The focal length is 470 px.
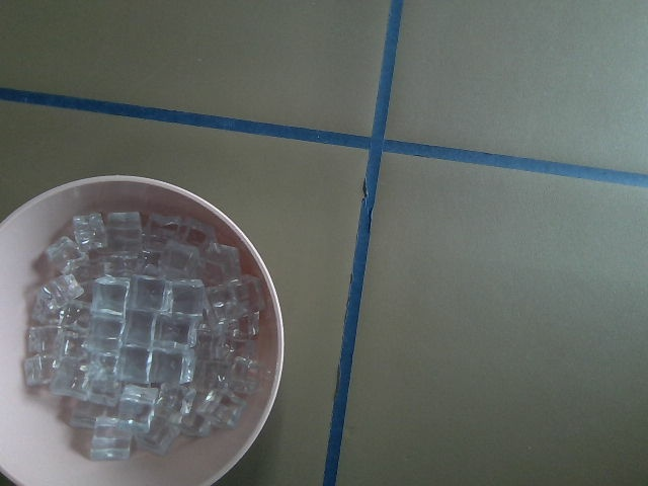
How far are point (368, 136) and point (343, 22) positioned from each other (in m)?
0.096

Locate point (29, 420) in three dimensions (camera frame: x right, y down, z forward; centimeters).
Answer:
(-20.0, 12.1, 31.5)

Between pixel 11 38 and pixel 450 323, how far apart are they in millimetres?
430

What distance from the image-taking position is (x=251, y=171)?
381mm

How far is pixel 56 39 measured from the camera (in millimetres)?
386

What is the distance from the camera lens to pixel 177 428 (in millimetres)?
326

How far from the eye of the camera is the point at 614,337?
1.227 feet

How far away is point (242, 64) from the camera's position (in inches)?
15.11

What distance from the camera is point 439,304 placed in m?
0.376

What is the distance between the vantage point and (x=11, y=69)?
0.385 meters

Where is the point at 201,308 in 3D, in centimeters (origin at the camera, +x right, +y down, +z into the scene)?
(-8.4, 4.6, 32.1)

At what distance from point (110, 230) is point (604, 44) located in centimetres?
41.3

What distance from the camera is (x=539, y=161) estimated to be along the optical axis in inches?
14.94

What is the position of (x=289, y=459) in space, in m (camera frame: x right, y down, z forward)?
(-0.029, 0.173, 0.371)

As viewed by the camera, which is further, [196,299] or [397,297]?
[397,297]

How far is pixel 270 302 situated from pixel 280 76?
19.3 centimetres

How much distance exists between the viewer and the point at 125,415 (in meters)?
0.325

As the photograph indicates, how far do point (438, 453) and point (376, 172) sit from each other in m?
0.229

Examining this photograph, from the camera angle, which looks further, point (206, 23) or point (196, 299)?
point (206, 23)

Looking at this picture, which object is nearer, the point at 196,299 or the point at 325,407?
the point at 196,299

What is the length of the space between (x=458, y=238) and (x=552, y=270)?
8.0cm
